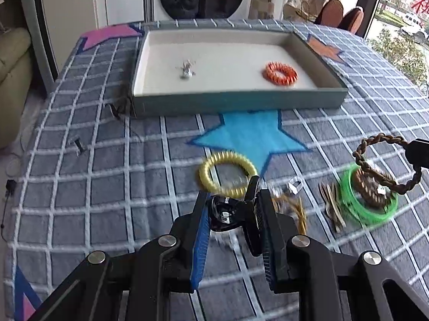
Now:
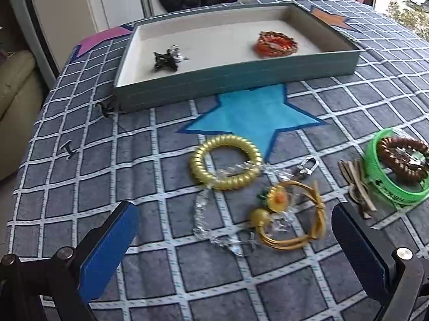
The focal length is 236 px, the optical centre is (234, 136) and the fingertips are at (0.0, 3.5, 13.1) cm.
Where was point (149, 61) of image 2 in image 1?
[161, 71]
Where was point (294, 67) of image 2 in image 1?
[290, 98]
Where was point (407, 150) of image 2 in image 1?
[376, 180]
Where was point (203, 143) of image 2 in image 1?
[209, 156]
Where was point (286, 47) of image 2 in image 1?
[286, 78]
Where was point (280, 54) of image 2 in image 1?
[280, 84]
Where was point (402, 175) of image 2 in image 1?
[370, 201]
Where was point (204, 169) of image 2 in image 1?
[210, 180]
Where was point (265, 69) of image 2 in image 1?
[265, 96]
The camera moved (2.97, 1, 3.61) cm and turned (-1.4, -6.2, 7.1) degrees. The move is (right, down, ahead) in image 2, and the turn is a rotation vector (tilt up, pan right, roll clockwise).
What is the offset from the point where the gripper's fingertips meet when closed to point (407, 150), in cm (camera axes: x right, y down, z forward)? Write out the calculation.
Same point in image 1: (376, 180)
Lens distortion: too large to triangulate
Depth by eye: about 17.1 cm
Right of the camera: about 15.6 cm
Down from the camera: about 1.3 cm
Offset = (right, down, depth) - fingertips = (15.6, 1.3, 17.1) - (0.0, 3.5, 13.1) = (15.6, -2.2, 4.0) cm
Would closing now pinch that exact spot? no
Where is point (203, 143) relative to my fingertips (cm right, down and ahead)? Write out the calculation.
Same point in image 1: (209, 156)
Lens distortion: small
Corrected for the turn = (209, 156) rotated by (1.4, 6.2, -7.1) degrees = (237, 151)
Parallax in x = 237 - 203 = 34 px
Pixels from centre = 237 - 234 = 3 px
Depth = (focal length * move right - pixels from centre * move ahead) / parallax = (236 * 2.97 - 3 * 3.61) / 34 = (700.92 - 10.83) / 34 = 690.09 / 34 = 20.3 cm
Right of the camera = (x - centre x) * depth / focal length = (203 - 234) * 20.3 / 236 = -2.7 cm
Down from the camera = (y - centre y) * depth / focal length = (143 - 136) * 20.3 / 236 = 0.6 cm
Offset = (right, down, depth) - fingertips = (-2.7, 0.6, 20.3) - (0.0, 3.5, 13.1) = (-2.7, -2.9, 7.2) cm
Would closing now pinch that exact spot? no
